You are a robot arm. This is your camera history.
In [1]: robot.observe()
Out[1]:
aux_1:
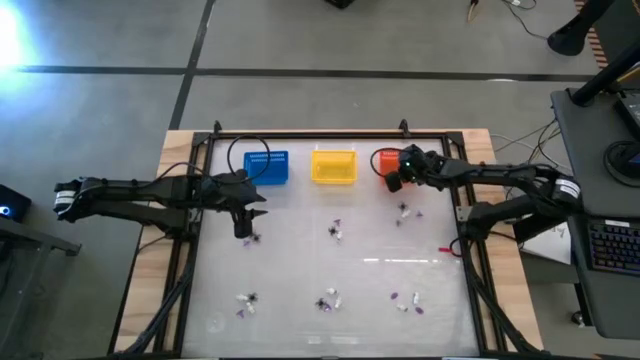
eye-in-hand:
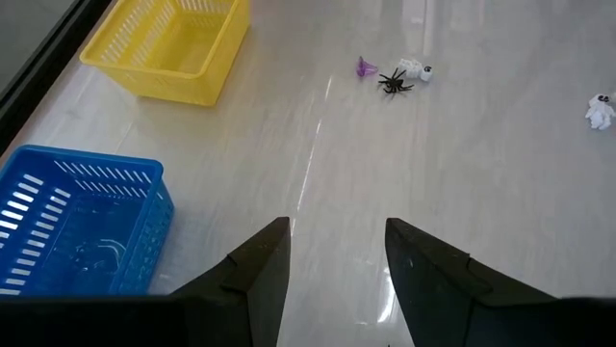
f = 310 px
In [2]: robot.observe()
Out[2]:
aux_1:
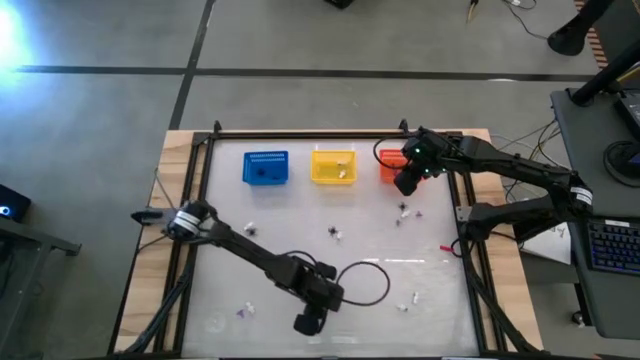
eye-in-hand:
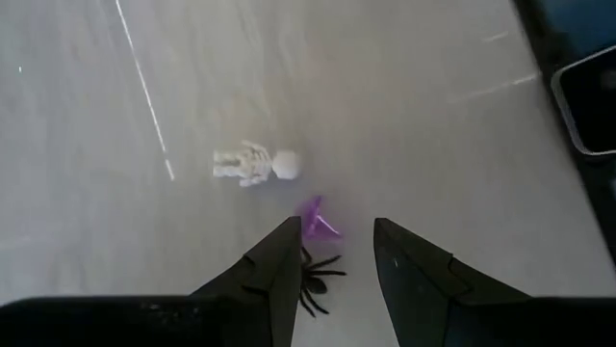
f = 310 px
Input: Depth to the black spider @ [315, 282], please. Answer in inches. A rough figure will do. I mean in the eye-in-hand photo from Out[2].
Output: 5 inches
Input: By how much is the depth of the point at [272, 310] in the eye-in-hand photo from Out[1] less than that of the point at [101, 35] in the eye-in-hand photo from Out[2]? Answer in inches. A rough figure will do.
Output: 2 inches
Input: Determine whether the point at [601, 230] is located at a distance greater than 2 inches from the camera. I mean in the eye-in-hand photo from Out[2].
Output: yes
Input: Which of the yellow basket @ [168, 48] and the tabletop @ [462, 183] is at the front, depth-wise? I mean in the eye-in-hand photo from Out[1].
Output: the tabletop
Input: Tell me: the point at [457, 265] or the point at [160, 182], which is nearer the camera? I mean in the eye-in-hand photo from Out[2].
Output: the point at [457, 265]
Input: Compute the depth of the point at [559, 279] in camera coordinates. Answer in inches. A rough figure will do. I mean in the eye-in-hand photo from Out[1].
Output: 9 inches
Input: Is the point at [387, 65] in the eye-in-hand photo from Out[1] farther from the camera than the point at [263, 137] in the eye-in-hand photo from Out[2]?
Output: yes
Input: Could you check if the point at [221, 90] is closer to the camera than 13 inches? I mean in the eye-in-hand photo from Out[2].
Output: yes
